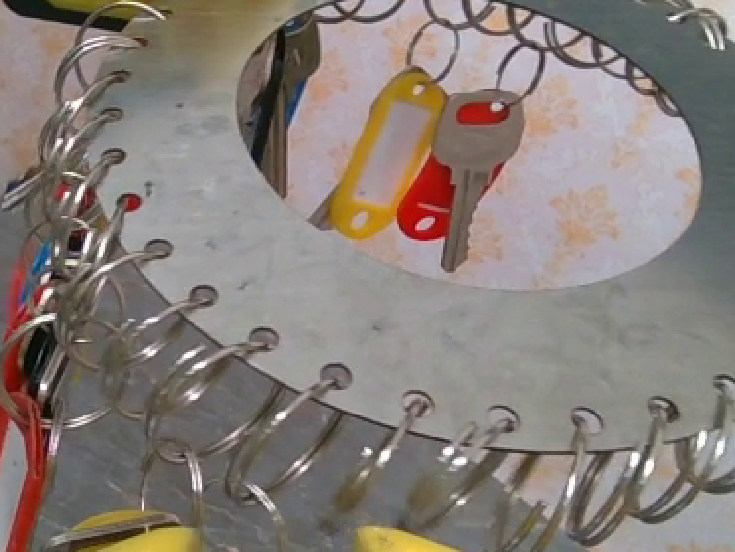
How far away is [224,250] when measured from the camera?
117mm

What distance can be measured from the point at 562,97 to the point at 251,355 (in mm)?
578

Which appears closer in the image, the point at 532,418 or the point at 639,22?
the point at 532,418

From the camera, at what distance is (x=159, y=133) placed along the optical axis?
0.132 m

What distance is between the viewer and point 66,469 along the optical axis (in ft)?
1.491

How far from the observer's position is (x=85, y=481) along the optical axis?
454mm

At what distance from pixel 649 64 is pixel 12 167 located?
2.552 feet

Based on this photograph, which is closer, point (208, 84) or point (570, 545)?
point (208, 84)

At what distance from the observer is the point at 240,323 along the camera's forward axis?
10.9cm

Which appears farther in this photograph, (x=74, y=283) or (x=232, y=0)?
(x=232, y=0)

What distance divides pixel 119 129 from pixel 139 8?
0.126 feet

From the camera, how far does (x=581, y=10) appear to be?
17.7 centimetres

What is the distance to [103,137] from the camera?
0.130m

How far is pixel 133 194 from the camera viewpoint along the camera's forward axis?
12.2 cm

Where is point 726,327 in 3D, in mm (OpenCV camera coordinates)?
(52, 8, 120)

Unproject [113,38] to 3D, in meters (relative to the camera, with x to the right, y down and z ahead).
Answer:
(-0.050, -0.047, 0.147)

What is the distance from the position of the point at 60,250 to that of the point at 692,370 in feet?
0.320

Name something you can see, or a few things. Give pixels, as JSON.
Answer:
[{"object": "key", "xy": [109, 531]}]
